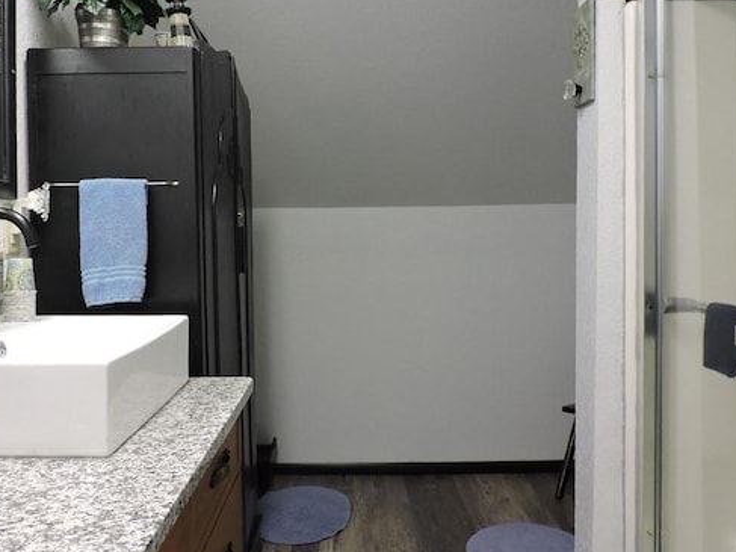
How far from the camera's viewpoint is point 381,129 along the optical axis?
2.42 m

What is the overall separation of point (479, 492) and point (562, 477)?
0.39m

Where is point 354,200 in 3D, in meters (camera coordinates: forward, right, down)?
(2.78, -0.07, -0.39)

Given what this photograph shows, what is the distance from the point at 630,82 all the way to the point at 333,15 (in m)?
1.16

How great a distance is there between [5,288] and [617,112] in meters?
1.45

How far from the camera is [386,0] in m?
2.01

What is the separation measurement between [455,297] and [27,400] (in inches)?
92.3

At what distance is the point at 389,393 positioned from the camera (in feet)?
9.59

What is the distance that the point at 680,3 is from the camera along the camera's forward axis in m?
1.27

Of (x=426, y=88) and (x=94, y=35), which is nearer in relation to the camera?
(x=94, y=35)

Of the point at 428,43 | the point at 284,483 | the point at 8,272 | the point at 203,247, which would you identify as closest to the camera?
the point at 8,272

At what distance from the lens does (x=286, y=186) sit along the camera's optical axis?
2.68 meters

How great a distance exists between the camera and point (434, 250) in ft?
9.43

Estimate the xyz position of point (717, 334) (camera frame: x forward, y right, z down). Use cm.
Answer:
(124, 76, 13)

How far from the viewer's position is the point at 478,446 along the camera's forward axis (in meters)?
2.93

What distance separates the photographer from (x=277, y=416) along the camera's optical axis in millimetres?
2906

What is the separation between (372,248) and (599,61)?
166 centimetres

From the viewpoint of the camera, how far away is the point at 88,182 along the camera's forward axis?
1.33 meters

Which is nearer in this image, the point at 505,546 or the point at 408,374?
the point at 505,546

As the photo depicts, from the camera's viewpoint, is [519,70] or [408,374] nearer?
[519,70]

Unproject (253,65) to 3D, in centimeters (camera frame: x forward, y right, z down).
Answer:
(217, -47, -85)

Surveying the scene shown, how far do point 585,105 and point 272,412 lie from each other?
84.6 inches

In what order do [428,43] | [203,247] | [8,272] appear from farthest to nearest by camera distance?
[428,43] → [203,247] → [8,272]
